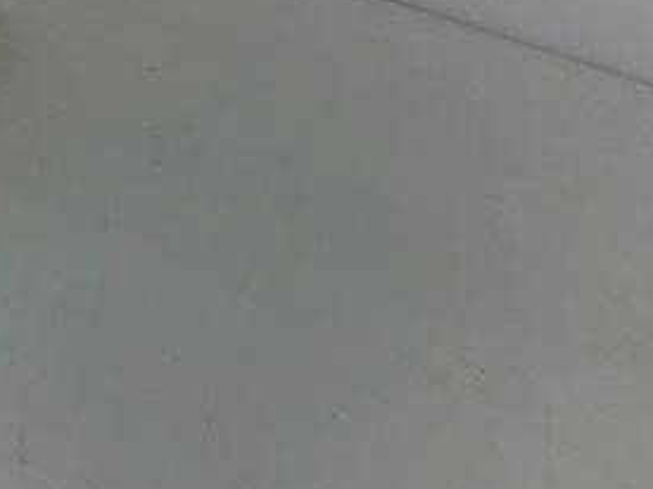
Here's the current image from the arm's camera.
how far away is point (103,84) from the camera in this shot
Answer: around 64.7 cm
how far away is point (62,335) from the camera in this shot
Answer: around 53.1 cm
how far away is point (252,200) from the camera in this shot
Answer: around 58.9 cm
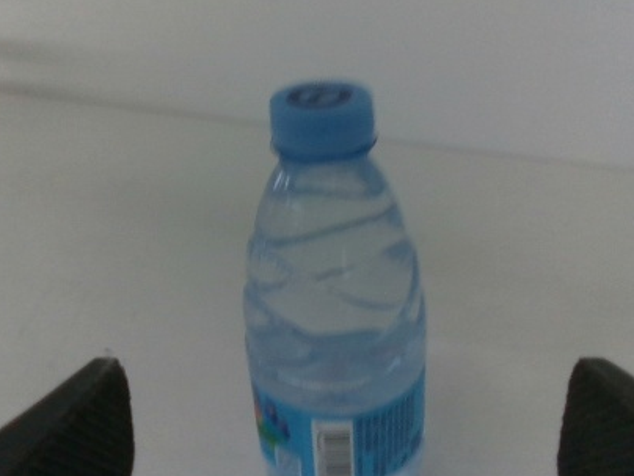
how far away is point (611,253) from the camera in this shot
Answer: around 43.6 cm
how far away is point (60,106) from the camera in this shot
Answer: around 69.3 cm
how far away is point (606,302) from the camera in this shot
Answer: around 39.3 cm
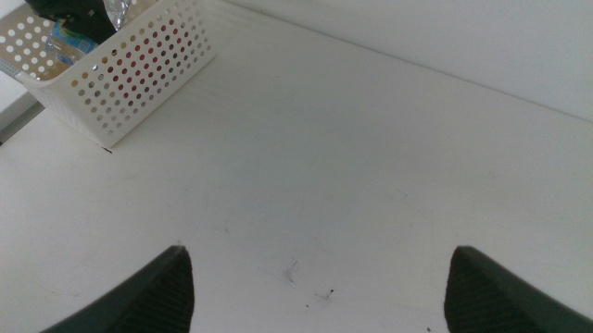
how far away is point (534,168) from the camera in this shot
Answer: around 51.6 cm
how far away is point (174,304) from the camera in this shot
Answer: around 10.5 cm
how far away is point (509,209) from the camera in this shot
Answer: around 48.8 cm
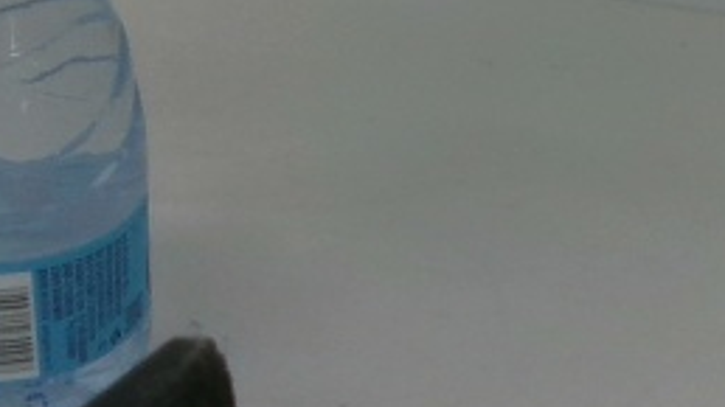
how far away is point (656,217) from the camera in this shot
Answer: around 47.0 cm
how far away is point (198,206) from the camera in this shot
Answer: around 45.5 cm
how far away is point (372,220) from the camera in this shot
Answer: around 45.5 cm
